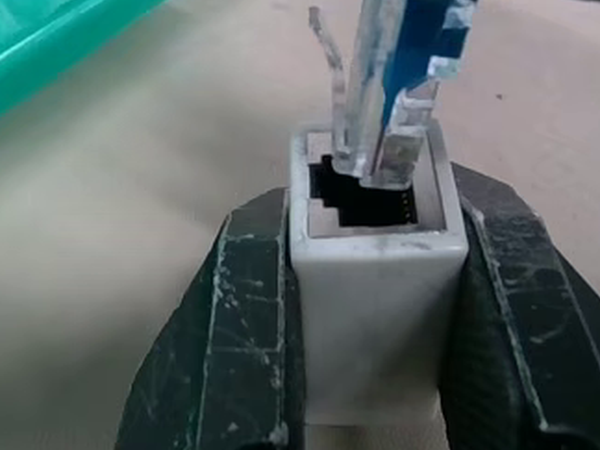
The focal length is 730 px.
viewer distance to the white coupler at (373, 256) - 7.1 cm
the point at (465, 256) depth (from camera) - 7.2 cm
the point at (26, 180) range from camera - 11.1 cm
